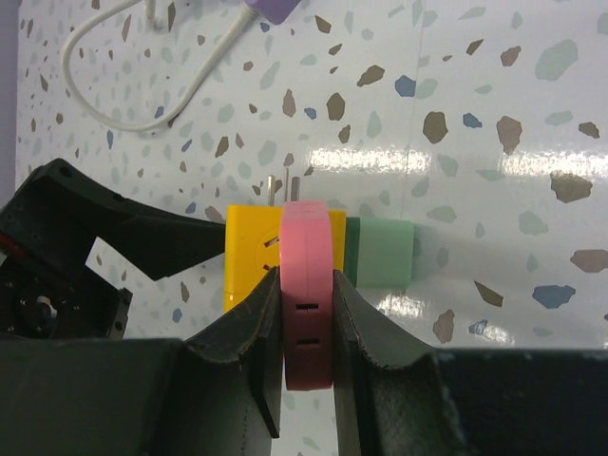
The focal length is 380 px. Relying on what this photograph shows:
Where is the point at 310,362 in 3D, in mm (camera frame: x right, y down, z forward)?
(0, 42, 122)

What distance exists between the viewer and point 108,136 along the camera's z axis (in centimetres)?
41.0

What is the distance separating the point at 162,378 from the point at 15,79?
2.355 feet

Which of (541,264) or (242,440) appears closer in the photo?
(242,440)

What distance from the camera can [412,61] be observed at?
0.228m

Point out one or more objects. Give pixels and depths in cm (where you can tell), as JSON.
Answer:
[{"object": "pink plug", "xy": [308, 285], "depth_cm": 11.6}, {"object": "yellow cube", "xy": [249, 256], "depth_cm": 17.9}, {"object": "green block", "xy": [384, 253], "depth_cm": 20.7}, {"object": "cable", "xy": [93, 19]}]

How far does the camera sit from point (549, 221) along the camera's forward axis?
0.193 m

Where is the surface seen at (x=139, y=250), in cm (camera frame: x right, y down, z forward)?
(-11.4, 1.1, 24.6)

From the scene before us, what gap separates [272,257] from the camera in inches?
7.10

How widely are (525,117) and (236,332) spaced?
193 mm

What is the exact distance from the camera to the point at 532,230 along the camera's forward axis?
0.646 feet

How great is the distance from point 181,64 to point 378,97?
8.02 inches

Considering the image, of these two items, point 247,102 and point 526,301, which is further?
point 247,102

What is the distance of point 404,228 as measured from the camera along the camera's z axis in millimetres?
211

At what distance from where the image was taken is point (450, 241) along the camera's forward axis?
220 millimetres

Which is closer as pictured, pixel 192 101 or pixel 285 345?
pixel 285 345

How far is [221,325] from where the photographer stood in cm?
8.9

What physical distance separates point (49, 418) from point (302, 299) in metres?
0.089
